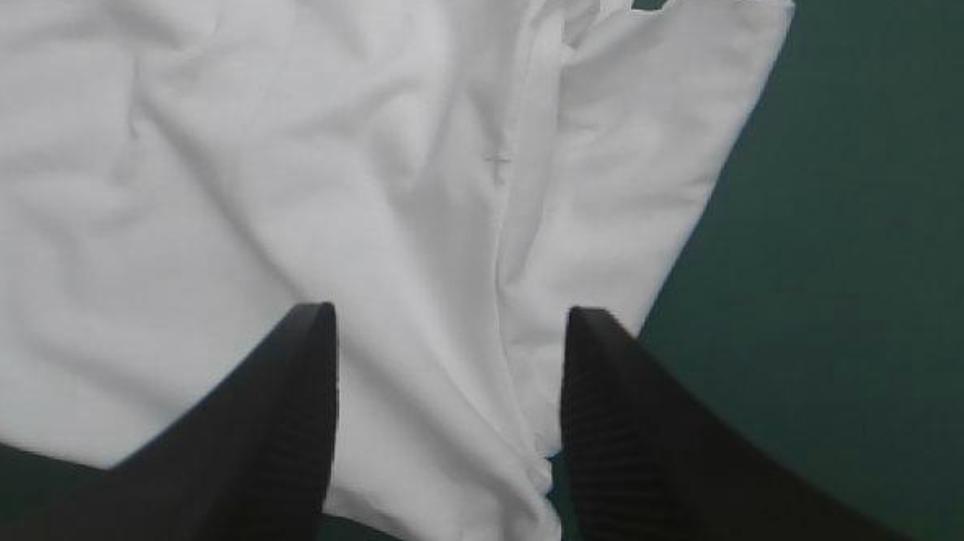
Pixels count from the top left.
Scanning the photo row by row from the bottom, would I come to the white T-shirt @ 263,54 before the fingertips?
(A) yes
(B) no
B
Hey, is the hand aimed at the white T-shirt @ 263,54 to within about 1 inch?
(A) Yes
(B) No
B
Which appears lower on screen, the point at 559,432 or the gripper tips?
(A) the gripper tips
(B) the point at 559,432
B
